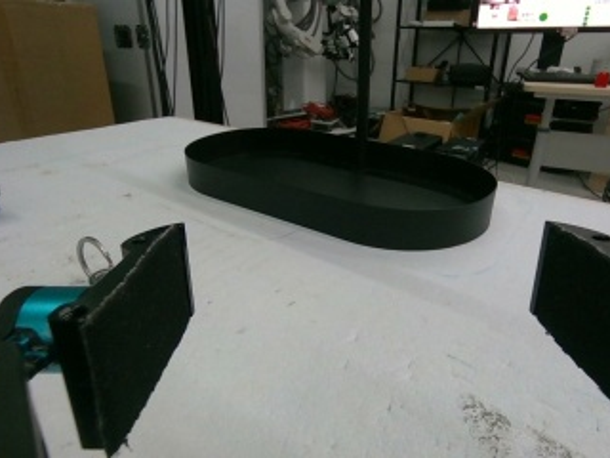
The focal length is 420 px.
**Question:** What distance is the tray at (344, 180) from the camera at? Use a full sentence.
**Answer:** The distance between the lens and the tray at (344, 180) is 40.1cm.

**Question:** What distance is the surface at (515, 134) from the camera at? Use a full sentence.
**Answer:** The distance between the lens and the surface at (515, 134) is 249.8cm.

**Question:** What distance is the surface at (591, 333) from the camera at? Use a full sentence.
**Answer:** The distance between the lens and the surface at (591, 333) is 7.9cm.

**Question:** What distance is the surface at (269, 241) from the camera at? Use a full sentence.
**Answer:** The distance between the lens and the surface at (269, 241) is 28.9cm.

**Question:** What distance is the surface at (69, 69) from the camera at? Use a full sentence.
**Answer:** The distance between the lens and the surface at (69, 69) is 187.5cm.

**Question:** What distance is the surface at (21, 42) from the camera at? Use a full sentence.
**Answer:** The distance between the lens and the surface at (21, 42) is 169.4cm.

